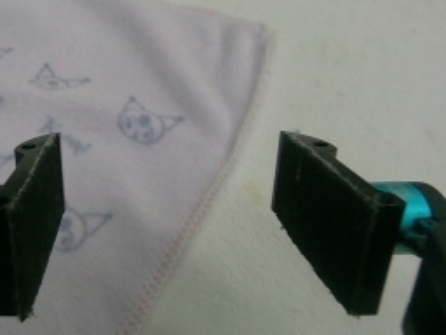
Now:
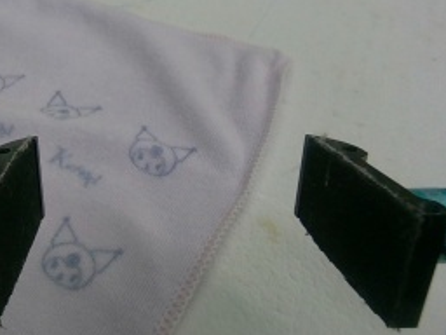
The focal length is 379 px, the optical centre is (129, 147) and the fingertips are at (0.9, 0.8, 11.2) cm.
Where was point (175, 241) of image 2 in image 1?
[162, 204]
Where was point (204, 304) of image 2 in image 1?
[191, 262]
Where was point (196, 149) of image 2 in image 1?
[183, 118]
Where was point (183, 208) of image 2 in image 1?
[171, 173]
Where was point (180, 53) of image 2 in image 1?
[167, 26]
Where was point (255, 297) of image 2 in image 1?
[239, 255]
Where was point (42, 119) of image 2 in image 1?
[31, 90]
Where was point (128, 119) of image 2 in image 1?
[116, 90]
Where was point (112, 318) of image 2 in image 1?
[102, 277]
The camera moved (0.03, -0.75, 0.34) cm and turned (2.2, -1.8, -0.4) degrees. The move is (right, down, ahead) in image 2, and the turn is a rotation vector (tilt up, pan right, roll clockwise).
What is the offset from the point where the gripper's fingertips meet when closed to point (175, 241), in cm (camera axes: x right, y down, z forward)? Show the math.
Same point in image 1: (162, 204)
Lens distortion: small
Without the rotation = (162, 204) rotated by (-2.2, 1.8, 0.4) degrees = (174, 219)
Disparity in y = 219 - 241 = -22 px
Pixels from centre = 219 - 147 = 72 px
Depth = (focal length × move down - pixels from centre × move ahead) / disparity = (379 × (-0.75) - 72 × 0.34) / (-22) = (-284.25 - 24.48) / (-22) = -308.73 / (-22) = 14.0 cm
Right of the camera = (x - centre x) × depth / focal length = (175 - 129) × 14.0 / 379 = 1.7 cm
Down from the camera = (y - centre y) × depth / focal length = (241 - 147) × 14.0 / 379 = 3.5 cm
Offset = (right, down, depth) - fingertips = (1.7, 3.5, 14.0) - (0.9, 0.8, 11.2) = (0.8, 2.7, 2.8) cm
Between the fingers? no
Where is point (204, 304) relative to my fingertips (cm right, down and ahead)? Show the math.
Same point in image 1: (191, 262)
Lens distortion: small
Without the rotation = (191, 262) rotated by (-2.2, 1.8, 0.4) degrees = (203, 279)
Disparity in y = 279 - 304 = -25 px
Pixels from centre = 279 - 147 = 132 px
Depth = (focal length × move down - pixels from centre × move ahead) / disparity = (379 × (-0.75) - 132 × 0.34) / (-25) = (-284.25 - 44.88) / (-25) = -329.13 / (-25) = 13.2 cm
Right of the camera = (x - centre x) × depth / focal length = (204 - 129) × 13.2 / 379 = 2.6 cm
Down from the camera = (y - centre y) × depth / focal length = (304 - 147) × 13.2 / 379 = 5.5 cm
Offset = (right, down, depth) - fingertips = (2.6, 5.5, 13.2) - (0.9, 0.8, 11.2) = (1.7, 4.7, 2.0) cm
Between the fingers? no
